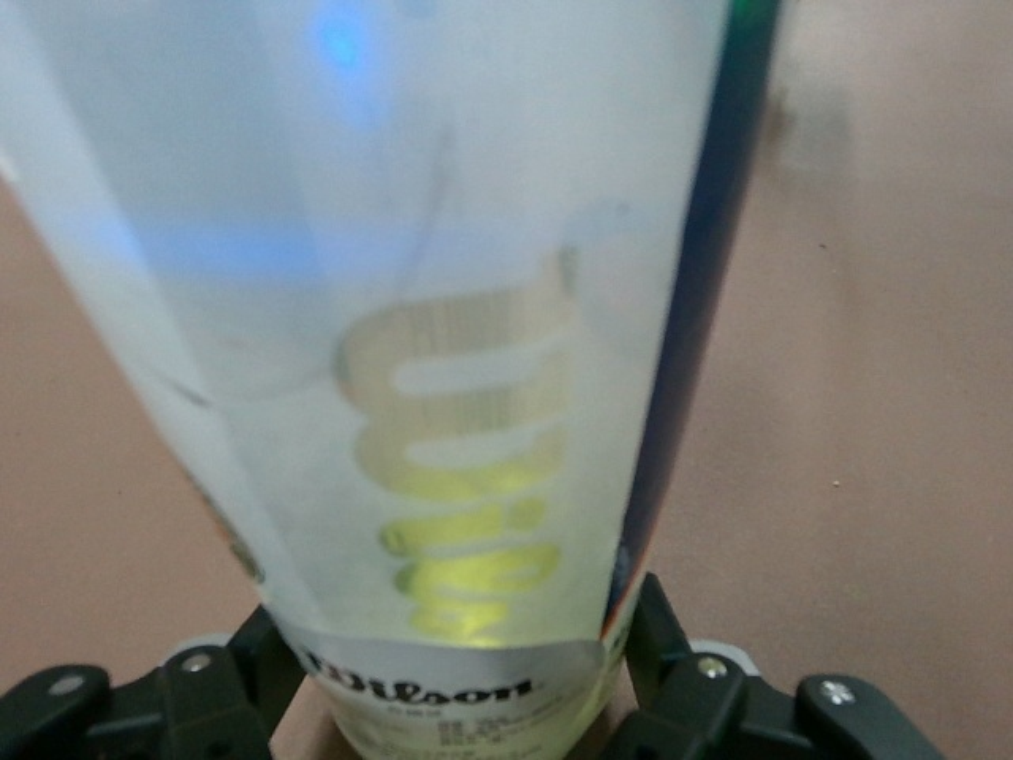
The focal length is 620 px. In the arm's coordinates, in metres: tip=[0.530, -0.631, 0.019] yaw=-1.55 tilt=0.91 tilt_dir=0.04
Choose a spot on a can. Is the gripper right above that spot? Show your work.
Can: pixel (461, 350)
Spot straight below the gripper: (478, 648)
Gap right in the image ≈ 0.008 m (measured in the arm's xy plane; from this camera angle, the point appears left of the landing spot)
Gap up in the image ≈ -0.026 m (measured in the arm's xy plane; from this camera angle, the point appears above the landing spot)
Image right, in the arm's axes = (cos(yaw), sin(yaw)) = (cos(-1.55), sin(-1.55)) = (0.021, -1.000)
Image up, in the arm's axes = (-sin(yaw), cos(yaw)) = (1.000, 0.021)
Move = gap right * image right + gap up * image up = 0.008 * (0.021, -1.000) + (-0.026) * (1.000, 0.021) = (-0.026, -0.009) m
Target = tip + move = (0.530, -0.631) + (-0.026, -0.009) = (0.504, -0.640) m
Length of the move = sqrt((-0.026)^2 + (-0.009)^2) = 0.028 m
Lined up (within 0.02 m)? 0.028 >= 0.02, so no
